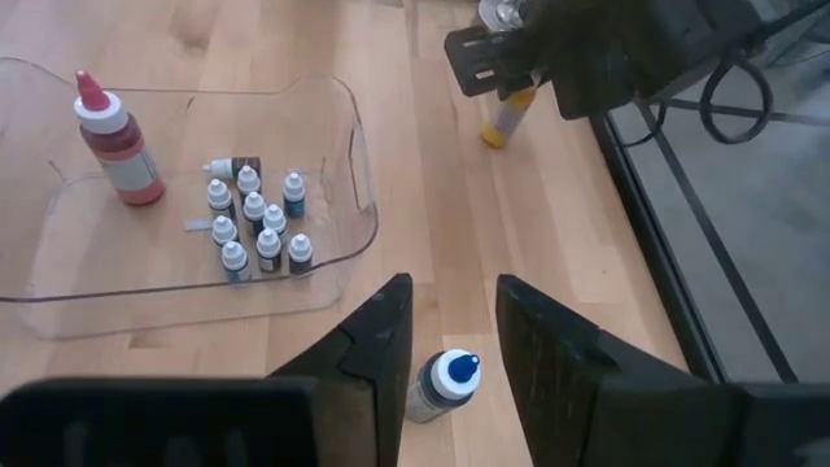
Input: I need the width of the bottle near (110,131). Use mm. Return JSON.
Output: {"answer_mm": 35}
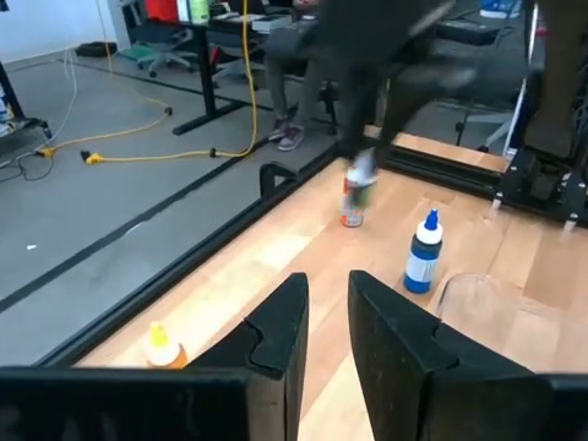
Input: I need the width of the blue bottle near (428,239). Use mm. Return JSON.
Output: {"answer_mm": 35}
